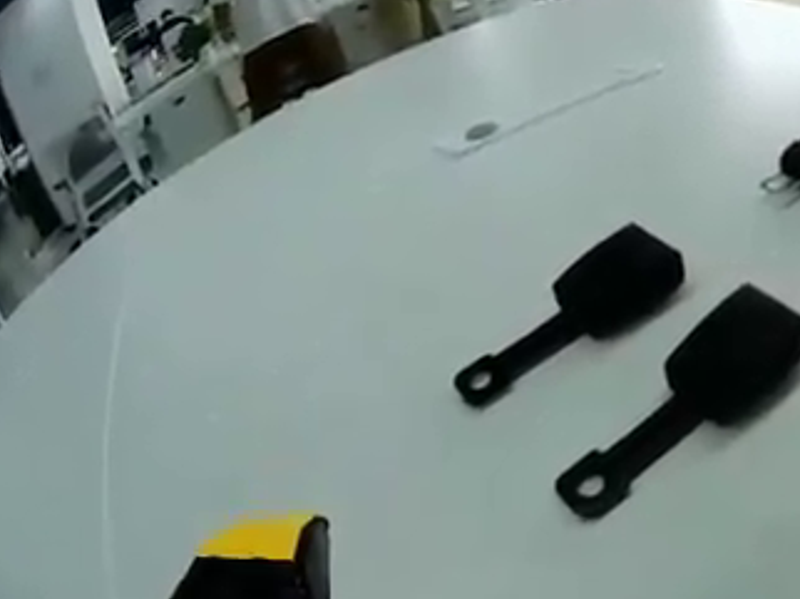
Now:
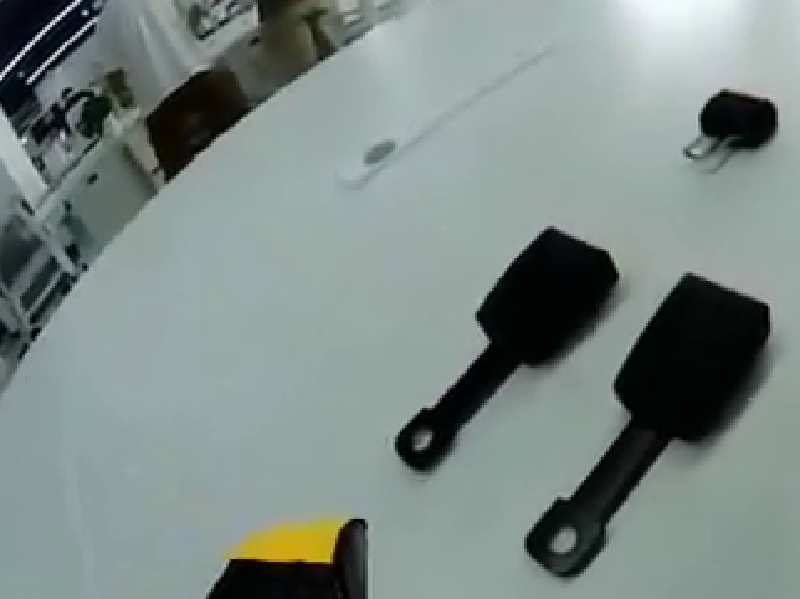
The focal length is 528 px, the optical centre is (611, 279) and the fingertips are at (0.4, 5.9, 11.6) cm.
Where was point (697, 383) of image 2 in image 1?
[737, 376]
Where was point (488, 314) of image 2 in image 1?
[563, 286]
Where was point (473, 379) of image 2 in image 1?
[538, 338]
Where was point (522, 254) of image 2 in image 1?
[603, 242]
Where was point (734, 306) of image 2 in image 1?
[781, 317]
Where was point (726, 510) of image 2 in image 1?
[744, 488]
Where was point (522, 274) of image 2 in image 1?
[600, 258]
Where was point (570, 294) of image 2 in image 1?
[639, 283]
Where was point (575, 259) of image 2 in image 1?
[650, 254]
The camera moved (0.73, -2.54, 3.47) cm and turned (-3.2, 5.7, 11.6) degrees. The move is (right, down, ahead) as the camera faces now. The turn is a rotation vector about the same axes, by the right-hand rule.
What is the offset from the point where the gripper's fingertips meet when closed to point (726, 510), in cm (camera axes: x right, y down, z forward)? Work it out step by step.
Same point in image 1: (744, 488)
Lens distortion: large, but it has little effect on this depth
Without the rotation = (744, 488) rotated by (3.2, -5.7, -11.6) degrees = (722, 426)
Parallax in y = 426 - 510 = -84 px
Pixels from centre = 426 - 279 = 147 px
Depth = (focal length × move down - pixels from centre × move ahead) / parallax = (528 × (-2.54) - 147 × 3.47) / (-84) = (-1341.12 - 510.09) / (-84) = -1851.21 / (-84) = 22.0 cm
Right of the camera ≈ 5.2 cm
Down from the camera ≈ 10.5 cm
Offset = (right, down, depth) - fingertips = (5.2, 10.5, 22.0) - (0.4, 5.9, 11.6) = (4.8, 4.6, 10.4) cm
Between the fingers? no
